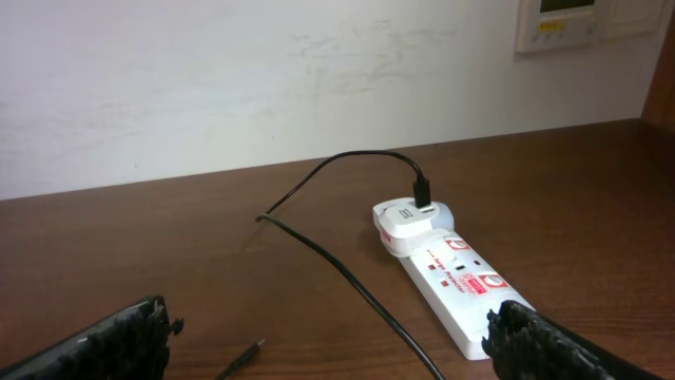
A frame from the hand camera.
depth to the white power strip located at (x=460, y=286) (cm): 28.7
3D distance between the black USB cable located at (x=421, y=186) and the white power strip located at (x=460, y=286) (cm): 9.9
